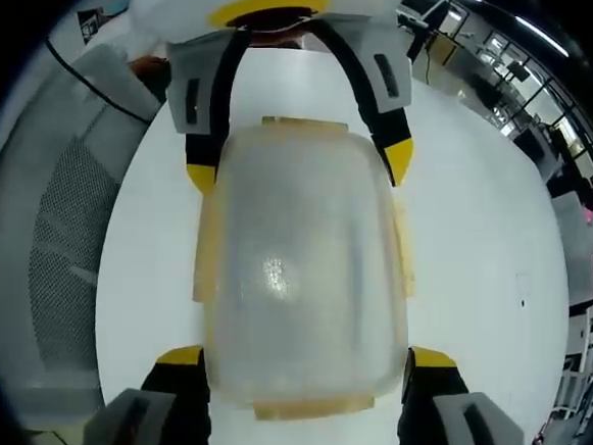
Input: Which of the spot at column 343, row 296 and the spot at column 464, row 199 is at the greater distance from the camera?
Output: the spot at column 464, row 199
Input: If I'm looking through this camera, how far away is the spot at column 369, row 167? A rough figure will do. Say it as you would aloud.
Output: seventeen centimetres
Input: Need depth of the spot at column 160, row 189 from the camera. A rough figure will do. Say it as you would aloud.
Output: nineteen centimetres
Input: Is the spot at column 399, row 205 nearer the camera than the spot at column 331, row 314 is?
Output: nope
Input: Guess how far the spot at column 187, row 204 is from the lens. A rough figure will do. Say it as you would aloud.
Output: nineteen centimetres
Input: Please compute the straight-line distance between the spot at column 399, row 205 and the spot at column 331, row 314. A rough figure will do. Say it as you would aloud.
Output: fifteen centimetres
